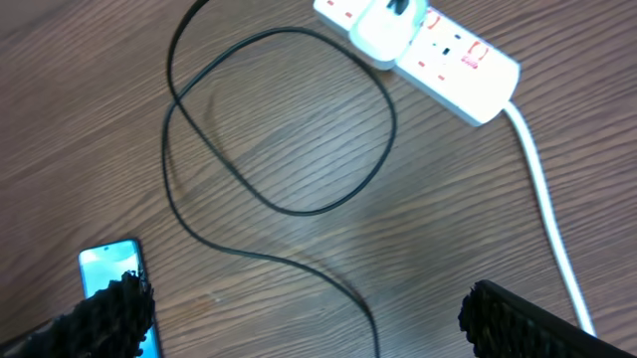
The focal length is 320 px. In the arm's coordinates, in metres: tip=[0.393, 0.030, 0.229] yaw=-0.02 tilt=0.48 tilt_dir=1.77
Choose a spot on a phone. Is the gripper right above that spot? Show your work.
Phone: pixel (111, 259)
Going straight down, the gripper lands at: (343, 220)
Offset right in the image: about -0.256 m
Offset up in the image: about -0.046 m
Image right, in the arm's axes = (cos(yaw), sin(yaw)) = (cos(-0.02), sin(-0.02)) = (1.000, -0.020)
Image up, in the arm's axes = (-sin(yaw), cos(yaw)) = (0.020, 1.000)
Move = offset right * image right + offset up * image up = -0.256 * (1.000, -0.020) + (-0.046) * (0.020, 1.000) = (-0.257, -0.041) m
Goal = tip + move = (0.393, 0.030) + (-0.257, -0.041) = (0.136, -0.011) m
Length of the move = sqrt((-0.257)^2 + (-0.041)^2) = 0.260 m
Lined up (within 0.02 m)? 0.260 >= 0.02, so no
